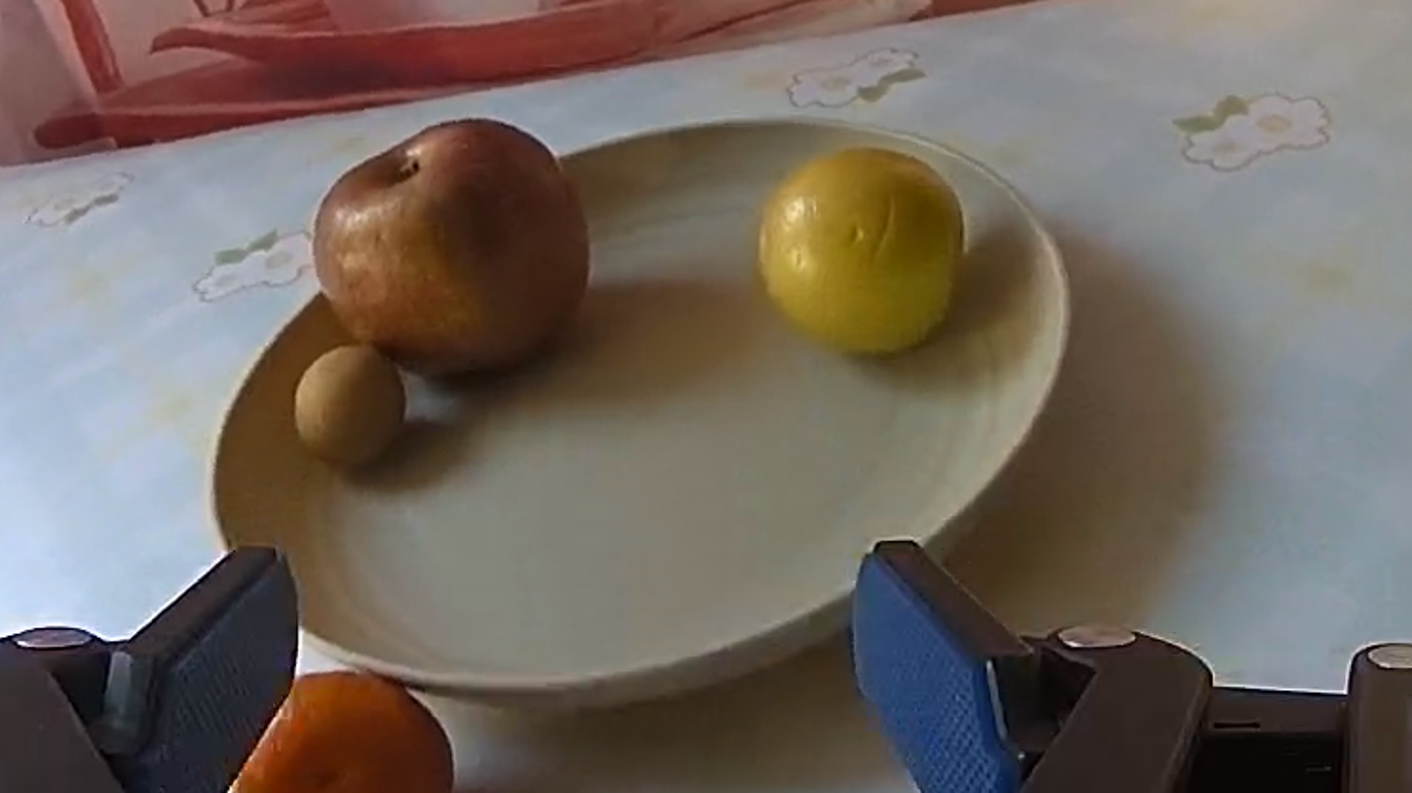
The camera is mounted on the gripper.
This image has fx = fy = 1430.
Operator: Seen from the camera, is the motion left or right when the hand shifts sideways from where the yellow lemon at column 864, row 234 is to where the brown apple is?
Robot: left
Operator: If you number the objects in this photo along a horizontal line so that the yellow lemon gets a larger number than the brown apple, do you start counting from the right or left?
Robot: left
